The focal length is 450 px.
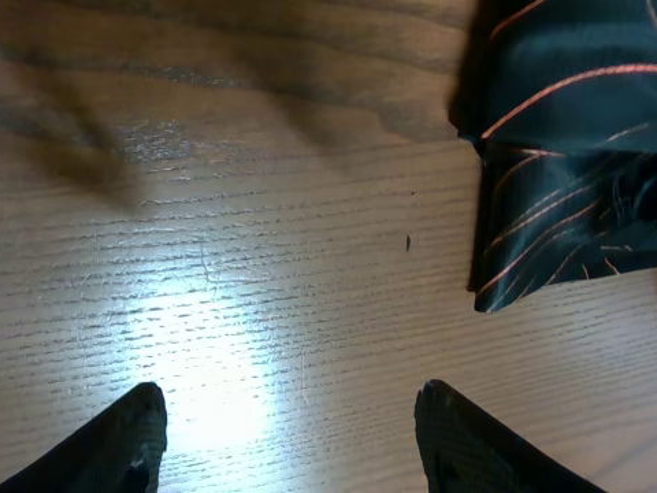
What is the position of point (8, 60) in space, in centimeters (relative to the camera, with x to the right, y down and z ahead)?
(-7.7, -4.4, 10.0)

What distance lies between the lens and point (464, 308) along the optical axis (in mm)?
188

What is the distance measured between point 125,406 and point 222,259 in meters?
0.068

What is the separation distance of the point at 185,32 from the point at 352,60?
1.90 inches

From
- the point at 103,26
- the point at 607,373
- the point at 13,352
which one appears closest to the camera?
the point at 103,26

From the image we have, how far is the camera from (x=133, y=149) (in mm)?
118

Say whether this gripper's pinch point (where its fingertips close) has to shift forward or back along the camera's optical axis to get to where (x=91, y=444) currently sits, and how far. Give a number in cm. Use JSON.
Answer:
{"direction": "back", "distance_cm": 3.3}

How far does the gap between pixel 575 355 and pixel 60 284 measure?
0.230 metres

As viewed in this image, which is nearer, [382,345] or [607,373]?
[382,345]

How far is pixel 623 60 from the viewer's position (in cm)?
13.1

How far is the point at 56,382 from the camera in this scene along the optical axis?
0.133 metres

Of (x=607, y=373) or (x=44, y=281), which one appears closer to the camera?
(x=44, y=281)

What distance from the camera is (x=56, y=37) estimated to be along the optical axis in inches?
4.00

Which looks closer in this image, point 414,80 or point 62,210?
point 62,210

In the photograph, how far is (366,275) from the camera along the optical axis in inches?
6.42

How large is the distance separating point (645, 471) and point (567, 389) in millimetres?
132

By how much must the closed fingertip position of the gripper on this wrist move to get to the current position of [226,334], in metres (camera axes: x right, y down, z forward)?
(-0.026, -0.004, 0.055)

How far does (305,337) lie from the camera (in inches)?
6.42

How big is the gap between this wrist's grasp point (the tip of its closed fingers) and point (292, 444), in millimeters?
98

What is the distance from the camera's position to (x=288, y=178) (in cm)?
13.8

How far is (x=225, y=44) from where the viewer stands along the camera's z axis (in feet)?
0.383

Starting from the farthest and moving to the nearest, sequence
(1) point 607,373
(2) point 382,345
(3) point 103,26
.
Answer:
(1) point 607,373, (2) point 382,345, (3) point 103,26

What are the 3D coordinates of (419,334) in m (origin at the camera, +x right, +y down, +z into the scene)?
(0.036, 0.036, 0.184)

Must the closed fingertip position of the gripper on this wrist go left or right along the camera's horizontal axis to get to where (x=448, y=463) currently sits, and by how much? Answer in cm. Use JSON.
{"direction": "right", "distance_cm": 3.0}

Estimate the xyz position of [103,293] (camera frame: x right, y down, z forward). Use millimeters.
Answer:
(-68, 14, 129)

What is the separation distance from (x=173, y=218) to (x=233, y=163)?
2.4 centimetres

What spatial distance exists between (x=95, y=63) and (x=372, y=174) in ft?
0.285
